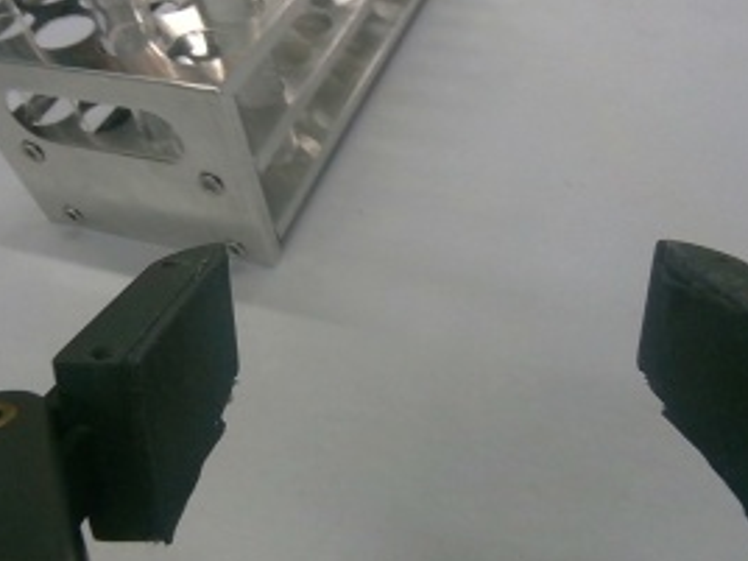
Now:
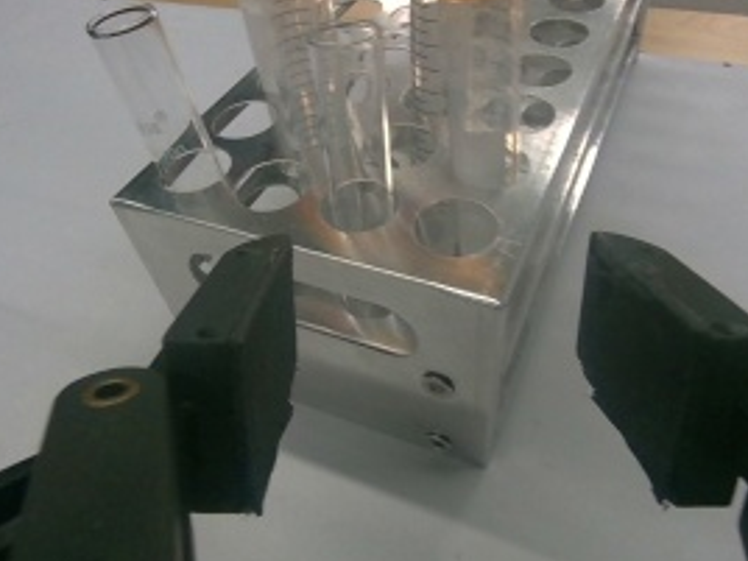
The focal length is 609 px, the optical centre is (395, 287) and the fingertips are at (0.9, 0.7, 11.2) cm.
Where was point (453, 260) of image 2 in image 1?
[190, 65]
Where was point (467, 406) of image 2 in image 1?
[236, 199]
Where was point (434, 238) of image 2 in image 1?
[180, 54]
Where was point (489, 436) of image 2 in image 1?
[269, 236]
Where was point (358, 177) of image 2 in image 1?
[129, 20]
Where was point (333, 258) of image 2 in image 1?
[102, 72]
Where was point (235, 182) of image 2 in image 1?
[35, 32]
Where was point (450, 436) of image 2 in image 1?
[243, 243]
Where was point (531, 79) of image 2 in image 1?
out of view
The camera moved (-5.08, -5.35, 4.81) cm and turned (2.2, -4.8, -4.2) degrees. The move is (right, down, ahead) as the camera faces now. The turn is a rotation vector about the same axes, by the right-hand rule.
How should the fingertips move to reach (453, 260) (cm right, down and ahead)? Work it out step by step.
Same point in image 1: (190, 65)
Lens distortion: small
Corrected for the turn = (190, 65) rotated by (-2.2, 4.8, 4.2) degrees = (263, 84)
Parallax in x = 263 − 453 = -190 px
Pixels from centre = 263 − 395 = -132 px
Depth = (focal length × move right − pixels from centre × move ahead) / parallax = (609 × (-5.08) − (-132) × 4.81) / (-190) = (-3093.72 − (-634.92)) / (-190) = -2458.8 / (-190) = 12.9 cm
Right of the camera = (x − centre x) × depth / focal length = (453 − 395) × 12.9 / 609 = 1.2 cm
Down from the camera = (y − centre y) × depth / focal length = (260 − 287) × 12.9 / 609 = -0.6 cm
From the fingertips = (right, down, depth) − fingertips = (1.2, -0.6, 12.9) − (0.9, 0.7, 11.2) = (0.3, -1.3, 1.7) cm
Between the fingers? no
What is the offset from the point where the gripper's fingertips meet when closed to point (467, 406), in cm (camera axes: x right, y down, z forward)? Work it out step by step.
Same point in image 1: (236, 199)
Lens distortion: small
Corrected for the turn = (236, 199) rotated by (-2.2, 4.8, 4.2) degrees = (296, 215)
Parallax in y = 215 − 406 = -191 px
Pixels from centre = 215 − 287 = -72 px
Depth = (focal length × move down − pixels from centre × move ahead) / parallax = (609 × (-5.35) − (-72) × 4.81) / (-191) = (-3258.15 − (-346.32)) / (-191) = -2911.83 / (-191) = 15.2 cm
Right of the camera = (x − centre x) × depth / focal length = (467 − 395) × 15.2 / 609 = 1.8 cm
Down from the camera = (y − centre y) × depth / focal length = (406 − 287) × 15.2 / 609 = 3.0 cm
From the fingertips = (right, down, depth) − fingertips = (1.8, 3.0, 15.2) − (0.9, 0.7, 11.2) = (0.9, 2.3, 4.0) cm
Between the fingers? no
